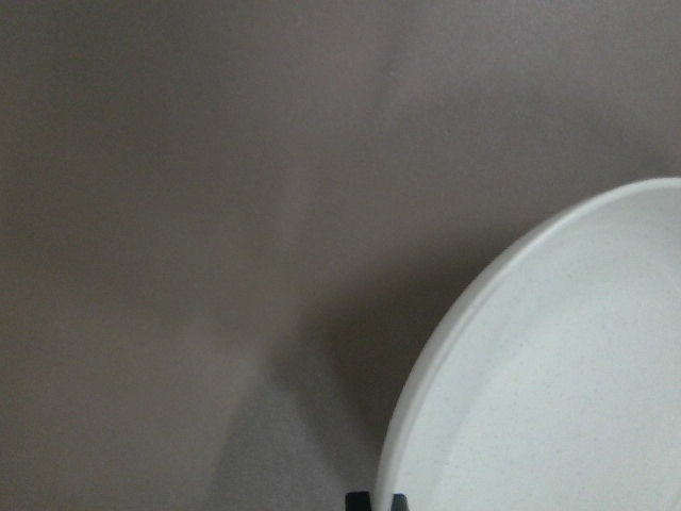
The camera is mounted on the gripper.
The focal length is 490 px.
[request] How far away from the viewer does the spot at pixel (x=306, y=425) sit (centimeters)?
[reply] 19.1 cm or so.
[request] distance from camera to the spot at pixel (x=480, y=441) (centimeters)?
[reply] Around 18.0 cm.
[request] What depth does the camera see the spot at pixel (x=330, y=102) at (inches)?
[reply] 6.8 in or so.
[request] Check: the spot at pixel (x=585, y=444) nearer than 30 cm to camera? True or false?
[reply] True.
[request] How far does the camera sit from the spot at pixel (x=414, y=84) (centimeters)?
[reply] 17.8 cm from the camera.
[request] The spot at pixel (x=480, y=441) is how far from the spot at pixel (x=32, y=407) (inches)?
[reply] Estimated: 6.2 in.
